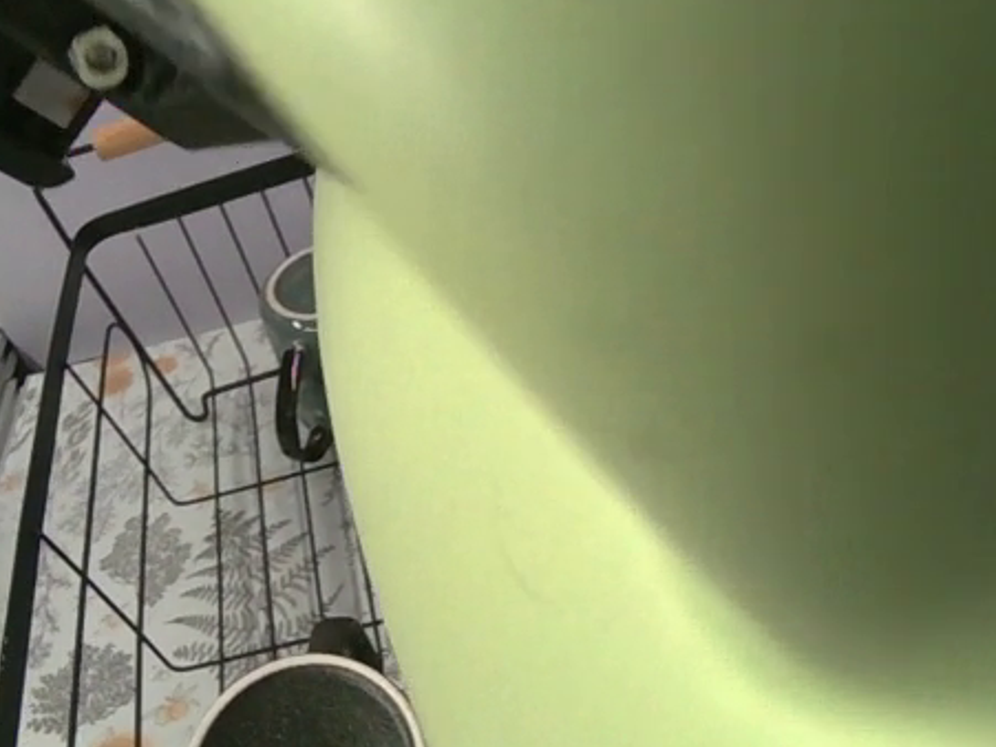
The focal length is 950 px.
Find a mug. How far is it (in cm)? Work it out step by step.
Pixel: (290, 306)
Edges: (284, 261), (304, 459)
Apparent size = sqrt((304 - 284)^2 + (459 - 261)^2) = 199 px
Physical size: about 11.4 cm
Distance from the camera = focal length * physical size / apparent size = 950 * 11.4 / 199 = 54.4 cm
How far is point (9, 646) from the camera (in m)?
0.35
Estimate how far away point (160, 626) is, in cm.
53.8
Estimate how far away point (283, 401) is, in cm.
52.6
